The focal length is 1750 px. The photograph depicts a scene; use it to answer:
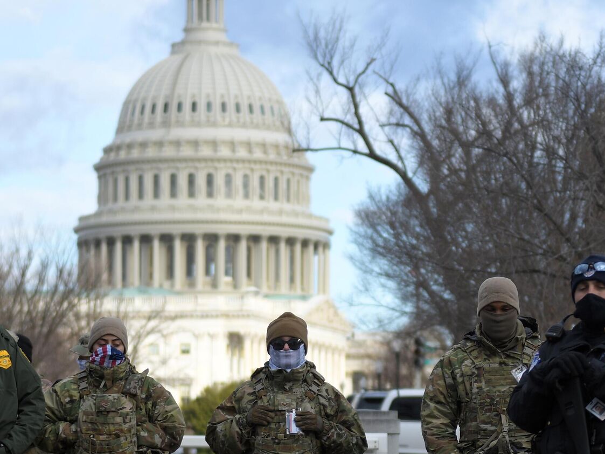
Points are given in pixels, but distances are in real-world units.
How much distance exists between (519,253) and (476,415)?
20.2 m

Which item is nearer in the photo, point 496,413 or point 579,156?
point 496,413

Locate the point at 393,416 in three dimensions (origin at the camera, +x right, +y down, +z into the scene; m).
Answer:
(0.69, 1.44, 13.30)

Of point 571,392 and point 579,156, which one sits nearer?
point 571,392

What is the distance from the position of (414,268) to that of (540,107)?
19.3 feet

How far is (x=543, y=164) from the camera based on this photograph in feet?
96.6

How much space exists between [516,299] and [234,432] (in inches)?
70.5

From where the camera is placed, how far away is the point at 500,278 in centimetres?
948

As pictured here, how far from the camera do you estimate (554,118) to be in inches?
1187

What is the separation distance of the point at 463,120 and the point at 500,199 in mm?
3470

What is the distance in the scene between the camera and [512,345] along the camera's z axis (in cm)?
953

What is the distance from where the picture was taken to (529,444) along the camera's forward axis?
943cm

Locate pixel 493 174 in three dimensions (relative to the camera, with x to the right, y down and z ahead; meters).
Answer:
(3.34, -0.92, 30.59)

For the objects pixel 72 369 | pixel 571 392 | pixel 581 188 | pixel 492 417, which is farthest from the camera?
pixel 72 369

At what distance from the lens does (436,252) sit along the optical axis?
3383 centimetres

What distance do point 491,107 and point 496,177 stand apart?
2.55 meters

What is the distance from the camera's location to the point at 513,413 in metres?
8.00

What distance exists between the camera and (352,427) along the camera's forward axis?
10013mm

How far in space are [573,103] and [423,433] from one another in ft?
68.3

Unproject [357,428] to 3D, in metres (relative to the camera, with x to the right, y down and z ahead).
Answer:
(0.32, 1.15, 10.01)

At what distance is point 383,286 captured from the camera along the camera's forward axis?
1709 inches

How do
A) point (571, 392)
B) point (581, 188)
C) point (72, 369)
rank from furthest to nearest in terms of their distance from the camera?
1. point (72, 369)
2. point (581, 188)
3. point (571, 392)

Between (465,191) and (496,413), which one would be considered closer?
(496,413)
